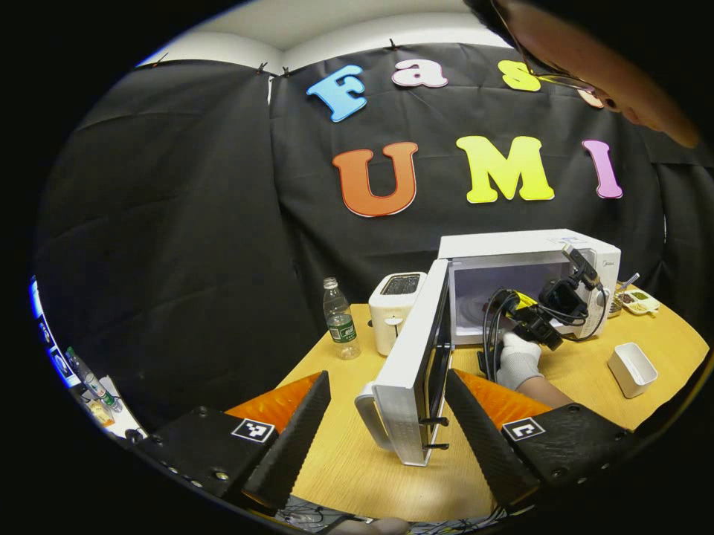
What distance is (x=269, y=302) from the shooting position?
80.6cm

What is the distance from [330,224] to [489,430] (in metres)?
0.822

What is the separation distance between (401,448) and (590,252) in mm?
496

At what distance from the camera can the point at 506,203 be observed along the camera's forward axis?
67.5 cm

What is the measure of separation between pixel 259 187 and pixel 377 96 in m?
0.596

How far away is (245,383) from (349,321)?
0.589 meters

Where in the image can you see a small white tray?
(631,369)

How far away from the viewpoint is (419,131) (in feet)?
2.282

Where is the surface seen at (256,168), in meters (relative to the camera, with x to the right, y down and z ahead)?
(-0.377, -0.403, 0.744)

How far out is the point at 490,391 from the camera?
9.7cm

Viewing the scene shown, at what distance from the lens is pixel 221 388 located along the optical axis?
2.145 ft

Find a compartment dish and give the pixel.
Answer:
(638,300)

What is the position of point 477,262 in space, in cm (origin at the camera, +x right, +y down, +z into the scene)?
(21.8, -1.1, 39.0)

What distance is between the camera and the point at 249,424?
7.1 centimetres

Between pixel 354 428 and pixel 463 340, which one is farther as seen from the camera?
pixel 463 340

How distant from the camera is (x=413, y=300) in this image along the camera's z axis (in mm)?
450

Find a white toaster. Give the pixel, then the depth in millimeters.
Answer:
[395,304], 455 millimeters

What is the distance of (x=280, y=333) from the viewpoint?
0.834m

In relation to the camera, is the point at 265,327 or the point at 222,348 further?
the point at 265,327

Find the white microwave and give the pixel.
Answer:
(515, 244)

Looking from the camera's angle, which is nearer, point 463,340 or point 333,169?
point 463,340

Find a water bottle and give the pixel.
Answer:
(338, 328)
